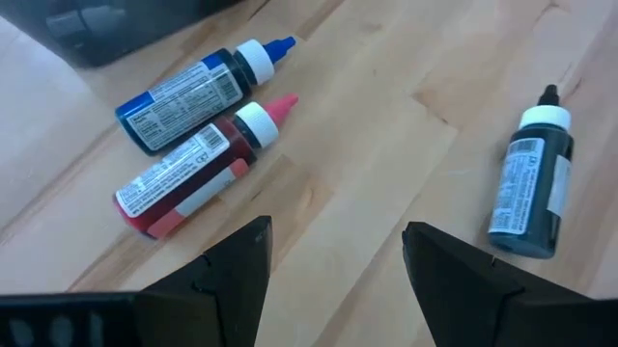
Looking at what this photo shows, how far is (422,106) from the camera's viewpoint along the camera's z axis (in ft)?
0.741

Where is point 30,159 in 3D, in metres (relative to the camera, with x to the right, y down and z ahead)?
(-0.179, -0.011, 0.197)

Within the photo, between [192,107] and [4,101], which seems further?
[4,101]

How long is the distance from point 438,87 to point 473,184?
0.250 ft

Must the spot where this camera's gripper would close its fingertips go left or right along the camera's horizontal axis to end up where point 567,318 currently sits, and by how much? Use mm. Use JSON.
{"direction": "right", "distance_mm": 29}

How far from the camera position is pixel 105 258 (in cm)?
18.4

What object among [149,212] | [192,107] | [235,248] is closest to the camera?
[235,248]

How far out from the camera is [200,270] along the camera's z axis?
0.067 m

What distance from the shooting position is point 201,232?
192 mm

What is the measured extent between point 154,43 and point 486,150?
250 mm

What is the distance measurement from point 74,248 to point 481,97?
290 mm

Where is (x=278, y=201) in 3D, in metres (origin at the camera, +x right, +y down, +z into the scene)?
(-0.021, 0.016, 0.201)

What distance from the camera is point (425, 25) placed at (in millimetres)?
245

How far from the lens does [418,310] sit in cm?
18.8

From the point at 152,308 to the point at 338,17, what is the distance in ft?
0.822

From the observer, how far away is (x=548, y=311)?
0.050 m

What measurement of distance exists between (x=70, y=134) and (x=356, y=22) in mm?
218

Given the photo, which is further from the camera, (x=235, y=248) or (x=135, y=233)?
(x=135, y=233)

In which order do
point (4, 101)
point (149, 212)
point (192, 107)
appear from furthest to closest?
point (4, 101) > point (192, 107) > point (149, 212)

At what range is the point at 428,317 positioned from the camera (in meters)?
0.089

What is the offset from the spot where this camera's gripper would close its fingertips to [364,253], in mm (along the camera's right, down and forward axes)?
(23, 29, 86)

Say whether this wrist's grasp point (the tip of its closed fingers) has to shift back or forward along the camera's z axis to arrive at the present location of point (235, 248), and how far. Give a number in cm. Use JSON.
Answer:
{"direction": "back", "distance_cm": 3.1}

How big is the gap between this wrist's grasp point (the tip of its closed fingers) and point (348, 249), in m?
0.091

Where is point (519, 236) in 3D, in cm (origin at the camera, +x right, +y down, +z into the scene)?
(11.6, 3.3, 17.3)

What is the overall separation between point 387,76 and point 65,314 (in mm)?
231

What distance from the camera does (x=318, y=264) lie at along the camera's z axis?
7.55 inches
